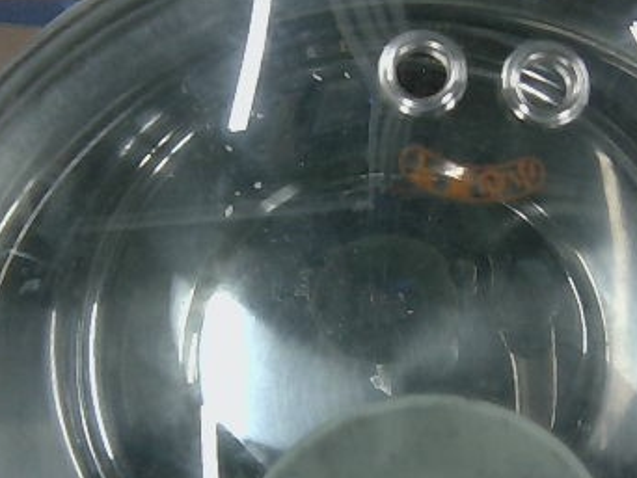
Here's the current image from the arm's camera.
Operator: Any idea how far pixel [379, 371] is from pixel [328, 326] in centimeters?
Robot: approximately 1.7 cm
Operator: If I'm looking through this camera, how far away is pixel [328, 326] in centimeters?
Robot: approximately 21.4 cm
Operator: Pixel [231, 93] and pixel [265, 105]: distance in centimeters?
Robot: approximately 0.8 cm
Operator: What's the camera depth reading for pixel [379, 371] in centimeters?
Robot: approximately 21.6 cm
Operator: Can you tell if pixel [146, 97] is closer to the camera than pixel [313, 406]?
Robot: yes
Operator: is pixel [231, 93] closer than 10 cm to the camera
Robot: no
